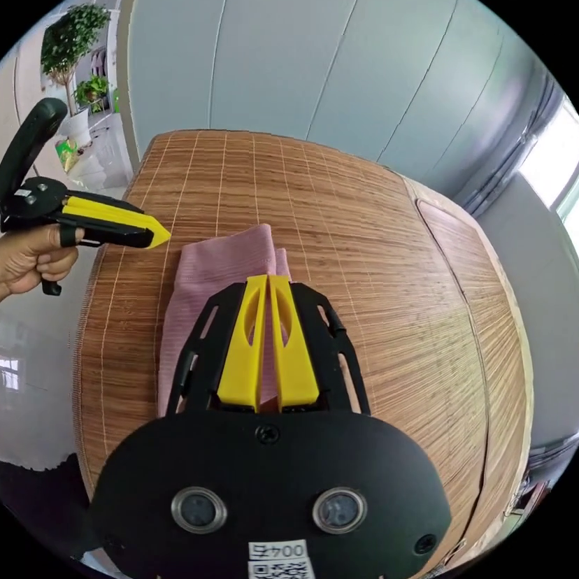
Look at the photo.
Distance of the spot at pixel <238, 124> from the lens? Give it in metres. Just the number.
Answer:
0.839
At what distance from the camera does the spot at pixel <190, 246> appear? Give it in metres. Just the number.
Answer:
0.250
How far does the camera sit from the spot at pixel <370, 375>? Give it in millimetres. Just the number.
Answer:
272
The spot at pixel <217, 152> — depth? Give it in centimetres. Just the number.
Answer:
37.0
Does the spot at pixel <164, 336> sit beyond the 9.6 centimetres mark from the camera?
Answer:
yes
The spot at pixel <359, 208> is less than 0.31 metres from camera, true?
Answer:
no
